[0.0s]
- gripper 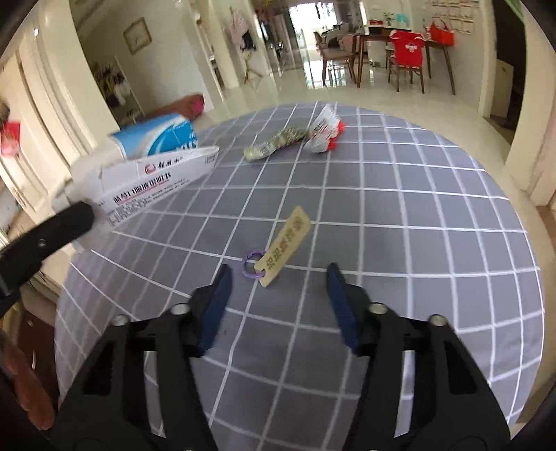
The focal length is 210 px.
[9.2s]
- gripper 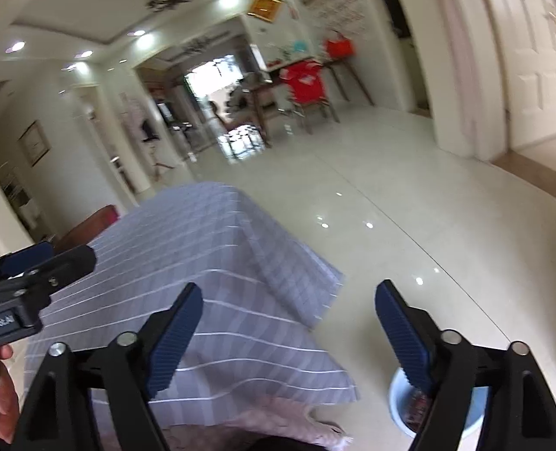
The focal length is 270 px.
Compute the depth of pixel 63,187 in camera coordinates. 2573 mm
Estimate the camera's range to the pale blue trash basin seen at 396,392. 483 mm
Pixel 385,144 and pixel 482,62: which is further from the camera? pixel 385,144
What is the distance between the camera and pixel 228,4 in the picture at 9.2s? 3236 mm
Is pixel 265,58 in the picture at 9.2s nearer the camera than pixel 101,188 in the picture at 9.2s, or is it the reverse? pixel 101,188 in the picture at 9.2s
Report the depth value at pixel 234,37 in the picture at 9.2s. 4144 mm
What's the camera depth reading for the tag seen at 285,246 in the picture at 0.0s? 124 mm
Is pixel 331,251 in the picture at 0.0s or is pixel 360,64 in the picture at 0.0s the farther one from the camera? pixel 360,64 in the picture at 0.0s
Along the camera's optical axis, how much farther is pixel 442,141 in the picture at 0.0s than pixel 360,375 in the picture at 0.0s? 101 mm
